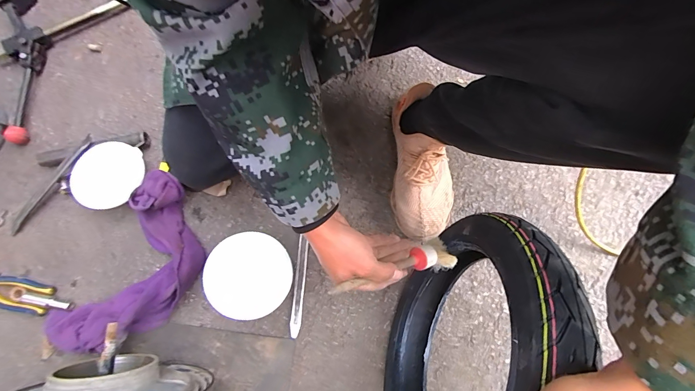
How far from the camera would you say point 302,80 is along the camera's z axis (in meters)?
0.346

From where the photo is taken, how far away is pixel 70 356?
21.88 inches

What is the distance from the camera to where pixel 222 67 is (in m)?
0.295

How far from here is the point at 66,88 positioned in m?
0.663

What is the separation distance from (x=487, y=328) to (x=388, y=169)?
1.138 feet

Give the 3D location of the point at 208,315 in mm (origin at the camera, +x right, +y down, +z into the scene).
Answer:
(-248, 214, 580)

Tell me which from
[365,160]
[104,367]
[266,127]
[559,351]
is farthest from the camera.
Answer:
[365,160]

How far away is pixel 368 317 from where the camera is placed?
23.15 inches

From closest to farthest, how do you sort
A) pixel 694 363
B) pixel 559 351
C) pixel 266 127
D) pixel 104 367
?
pixel 694 363, pixel 559 351, pixel 266 127, pixel 104 367

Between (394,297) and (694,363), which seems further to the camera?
(394,297)

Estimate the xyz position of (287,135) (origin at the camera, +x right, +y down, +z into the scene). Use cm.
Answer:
(-6.0, -6.0, 32.3)

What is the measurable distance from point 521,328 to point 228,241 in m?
0.398

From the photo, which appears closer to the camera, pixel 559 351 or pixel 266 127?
pixel 559 351

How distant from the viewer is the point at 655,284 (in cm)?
18.7

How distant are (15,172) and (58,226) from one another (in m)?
0.149

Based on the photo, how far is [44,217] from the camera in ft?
1.952

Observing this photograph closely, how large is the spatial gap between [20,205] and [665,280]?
0.879 metres

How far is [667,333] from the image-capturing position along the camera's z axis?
17.4 centimetres

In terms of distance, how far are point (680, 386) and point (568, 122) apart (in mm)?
190

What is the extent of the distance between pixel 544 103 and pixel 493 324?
449mm

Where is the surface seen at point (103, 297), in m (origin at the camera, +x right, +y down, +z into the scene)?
(-0.426, 0.178, 0.567)

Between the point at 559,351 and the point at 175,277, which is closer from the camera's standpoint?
the point at 559,351

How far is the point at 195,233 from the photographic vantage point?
24.01 inches
